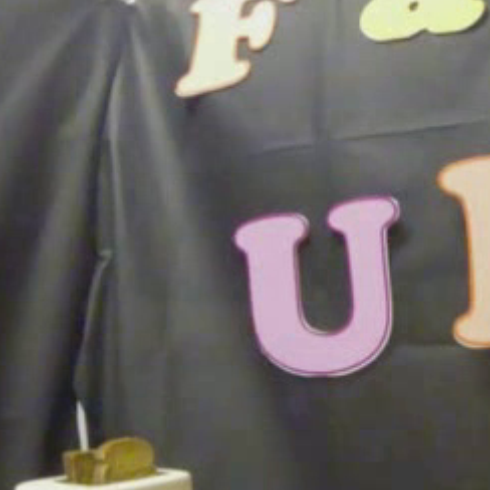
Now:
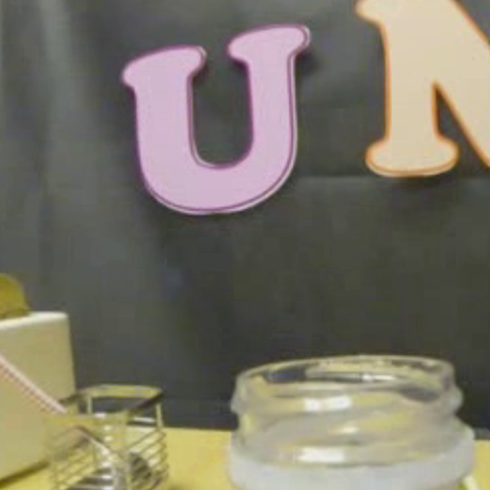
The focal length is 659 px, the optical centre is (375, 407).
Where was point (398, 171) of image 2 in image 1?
[483, 343]
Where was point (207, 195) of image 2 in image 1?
[315, 360]
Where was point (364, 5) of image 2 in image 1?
[446, 176]
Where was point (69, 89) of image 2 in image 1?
[187, 248]
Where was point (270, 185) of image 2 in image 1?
[370, 352]
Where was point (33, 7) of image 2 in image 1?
[148, 158]
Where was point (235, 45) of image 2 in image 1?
[334, 215]
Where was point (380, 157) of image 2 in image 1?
[466, 330]
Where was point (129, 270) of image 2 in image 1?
[245, 425]
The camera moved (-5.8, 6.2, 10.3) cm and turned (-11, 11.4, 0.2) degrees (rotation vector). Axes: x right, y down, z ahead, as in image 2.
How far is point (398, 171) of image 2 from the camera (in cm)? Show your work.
In image 1: (483, 343)
Lens distortion: too large to triangulate
Depth: about 82.4 cm
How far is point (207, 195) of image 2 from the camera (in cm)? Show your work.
In image 1: (315, 360)
Lens distortion: too large to triangulate
Depth: about 90.5 cm
